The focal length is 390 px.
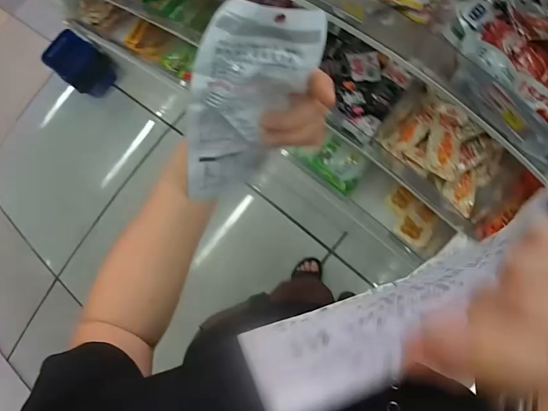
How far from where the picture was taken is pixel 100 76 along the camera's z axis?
1.47 metres

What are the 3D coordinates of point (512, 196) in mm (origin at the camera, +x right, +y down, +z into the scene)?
(468, -32, 670)

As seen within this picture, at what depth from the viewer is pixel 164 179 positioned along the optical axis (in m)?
0.34

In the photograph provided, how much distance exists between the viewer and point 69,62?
138.5 centimetres

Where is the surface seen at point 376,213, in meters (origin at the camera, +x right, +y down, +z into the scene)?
(0.257, 0.016, 0.962)

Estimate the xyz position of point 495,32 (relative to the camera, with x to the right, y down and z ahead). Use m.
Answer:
(0.267, -0.219, 0.387)

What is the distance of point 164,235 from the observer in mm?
339

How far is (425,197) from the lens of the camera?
718 millimetres

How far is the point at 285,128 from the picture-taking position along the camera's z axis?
0.963 feet

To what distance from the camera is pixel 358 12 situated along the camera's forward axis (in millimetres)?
462

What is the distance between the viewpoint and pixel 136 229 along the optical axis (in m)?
0.34

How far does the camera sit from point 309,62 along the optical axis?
257 millimetres
